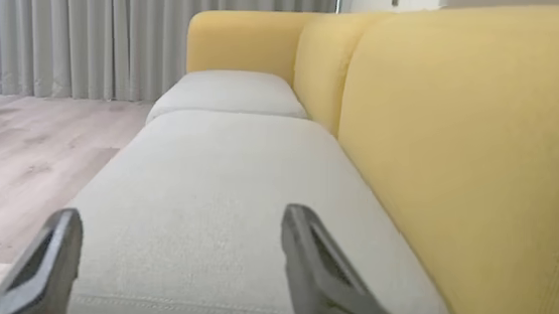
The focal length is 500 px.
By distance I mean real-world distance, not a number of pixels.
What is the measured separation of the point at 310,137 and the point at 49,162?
1273 millimetres

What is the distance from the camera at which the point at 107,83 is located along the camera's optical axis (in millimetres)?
3537

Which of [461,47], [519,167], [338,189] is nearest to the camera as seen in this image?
[519,167]

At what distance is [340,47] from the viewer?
5.364ft

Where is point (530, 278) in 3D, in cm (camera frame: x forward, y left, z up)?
(55.3, -24.9, -12.4)

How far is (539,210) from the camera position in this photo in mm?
548

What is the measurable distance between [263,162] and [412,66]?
321mm

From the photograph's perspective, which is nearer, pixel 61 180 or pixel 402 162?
pixel 402 162

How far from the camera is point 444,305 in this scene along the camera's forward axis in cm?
63.8

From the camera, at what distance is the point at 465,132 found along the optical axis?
715 millimetres

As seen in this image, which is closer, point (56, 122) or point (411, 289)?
point (411, 289)

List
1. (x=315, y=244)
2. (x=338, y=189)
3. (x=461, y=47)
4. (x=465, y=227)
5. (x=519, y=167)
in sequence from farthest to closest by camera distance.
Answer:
(x=338, y=189) > (x=461, y=47) > (x=465, y=227) > (x=519, y=167) > (x=315, y=244)

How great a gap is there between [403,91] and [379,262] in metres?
0.437

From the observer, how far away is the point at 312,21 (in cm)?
244.6

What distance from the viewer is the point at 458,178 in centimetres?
71.5

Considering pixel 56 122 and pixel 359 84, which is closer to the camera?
pixel 359 84

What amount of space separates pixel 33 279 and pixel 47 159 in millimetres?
2197

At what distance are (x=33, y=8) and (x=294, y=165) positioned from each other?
3145 mm

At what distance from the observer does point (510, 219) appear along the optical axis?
583 millimetres

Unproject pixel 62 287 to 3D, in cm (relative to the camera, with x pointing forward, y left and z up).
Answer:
(8.7, 4.1, -2.5)

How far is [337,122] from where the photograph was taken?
1645mm

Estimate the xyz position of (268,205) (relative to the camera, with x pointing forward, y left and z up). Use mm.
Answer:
(770, 18, -75)

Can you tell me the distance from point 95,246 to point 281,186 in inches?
14.15
